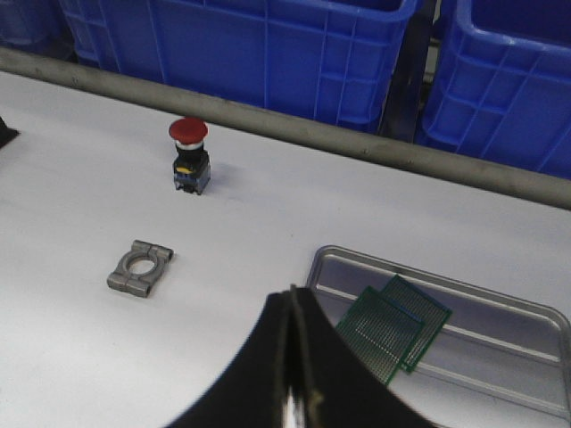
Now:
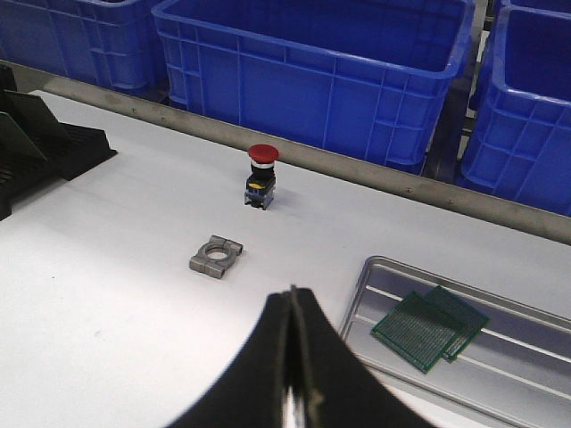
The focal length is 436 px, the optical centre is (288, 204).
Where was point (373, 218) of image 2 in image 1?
[325, 192]
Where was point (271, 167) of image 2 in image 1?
[200, 146]
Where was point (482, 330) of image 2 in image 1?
[444, 327]
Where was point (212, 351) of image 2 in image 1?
[137, 398]
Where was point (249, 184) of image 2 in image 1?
[176, 168]
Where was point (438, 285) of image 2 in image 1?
[396, 274]
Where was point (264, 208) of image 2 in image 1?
[199, 192]
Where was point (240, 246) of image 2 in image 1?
[169, 251]
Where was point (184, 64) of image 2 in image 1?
[83, 11]
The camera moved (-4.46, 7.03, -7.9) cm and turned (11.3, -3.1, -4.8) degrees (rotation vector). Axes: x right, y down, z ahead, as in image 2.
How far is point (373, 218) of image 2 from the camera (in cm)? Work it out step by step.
Match in image 1: (325, 192)
Lens distortion: small
With the camera's turn undone = (325, 192) rotated by (-11.3, 3.1, 4.8) degrees = (347, 283)
Parallax in y = 283 - 218 = 65 px
Pixels from centre = 283 - 204 = 79 px
Depth = (focal length · move down - pixels from centre · move ahead) / parallax = (436 · 7.03 - 79 · (-7.9)) / 65 = (3065.08 - (-624.1)) / 65 = 3689.18 / 65 = 56.8 cm
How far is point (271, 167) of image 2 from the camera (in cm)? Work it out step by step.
Match in image 1: (200, 146)
Lens distortion: small
With the camera's turn undone = (200, 146) rotated by (-11.3, 3.1, 4.8) degrees = (226, 226)
Parallax in y = 226 - 167 = 59 px
Pixels from centre = 226 - 204 = 22 px
Depth = (focal length · move down - pixels from centre · move ahead) / parallax = (436 · 7.03 - 22 · (-7.9)) / 59 = (3065.08 - (-173.8)) / 59 = 3238.88 / 59 = 54.9 cm
